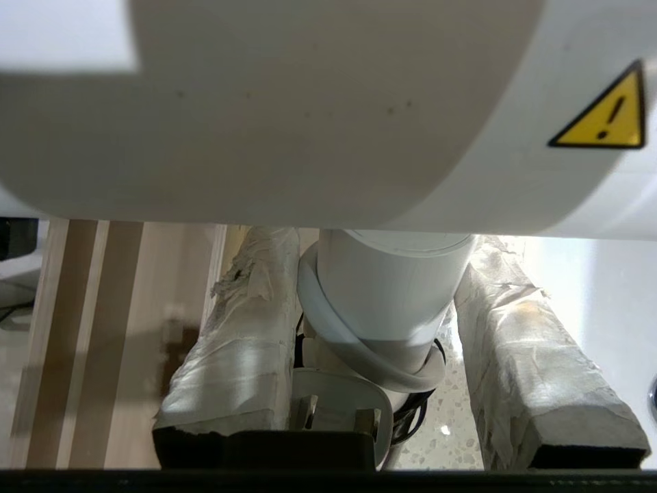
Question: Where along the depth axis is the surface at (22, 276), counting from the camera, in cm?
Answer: 87 centimetres

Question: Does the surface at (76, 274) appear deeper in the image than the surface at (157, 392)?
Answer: no

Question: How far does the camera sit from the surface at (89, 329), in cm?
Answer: 64 centimetres

